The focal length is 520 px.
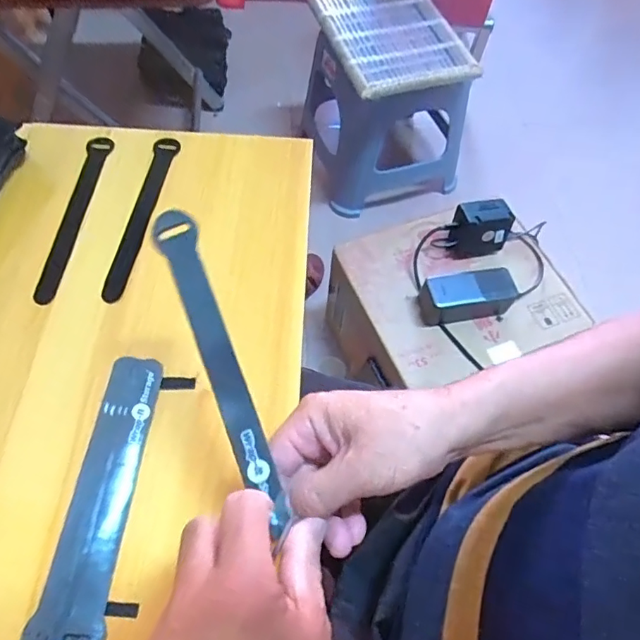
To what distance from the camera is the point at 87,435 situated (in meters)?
0.387

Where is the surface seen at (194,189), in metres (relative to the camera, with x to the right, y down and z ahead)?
(-0.123, -0.127, 0.505)

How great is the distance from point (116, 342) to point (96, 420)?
0.065m

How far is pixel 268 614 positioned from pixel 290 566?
47 millimetres

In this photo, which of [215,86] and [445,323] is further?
[215,86]

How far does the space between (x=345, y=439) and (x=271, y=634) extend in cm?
10.8

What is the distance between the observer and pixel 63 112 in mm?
825

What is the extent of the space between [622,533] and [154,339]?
0.340 m

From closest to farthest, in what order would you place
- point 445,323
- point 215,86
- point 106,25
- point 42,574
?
point 42,574
point 445,323
point 106,25
point 215,86

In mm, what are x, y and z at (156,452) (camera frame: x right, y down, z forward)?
(-122, 99, 384)

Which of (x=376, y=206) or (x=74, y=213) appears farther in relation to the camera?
(x=376, y=206)

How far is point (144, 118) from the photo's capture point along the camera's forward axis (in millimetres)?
1310

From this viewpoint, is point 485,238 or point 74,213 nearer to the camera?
point 74,213

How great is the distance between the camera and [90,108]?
0.870 meters

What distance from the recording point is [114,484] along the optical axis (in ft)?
1.213

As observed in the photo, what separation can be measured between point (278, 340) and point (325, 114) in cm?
91.9

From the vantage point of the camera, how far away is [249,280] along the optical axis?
474mm

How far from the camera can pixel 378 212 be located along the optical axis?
3.877 feet

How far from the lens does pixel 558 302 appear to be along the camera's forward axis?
2.562ft

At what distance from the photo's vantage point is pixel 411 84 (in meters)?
0.885

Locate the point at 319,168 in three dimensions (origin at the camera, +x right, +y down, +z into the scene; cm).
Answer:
(-0.1, -33.7, 114.8)

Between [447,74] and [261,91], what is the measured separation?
0.900 metres

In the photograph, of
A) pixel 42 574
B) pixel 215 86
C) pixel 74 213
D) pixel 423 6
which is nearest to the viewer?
pixel 42 574
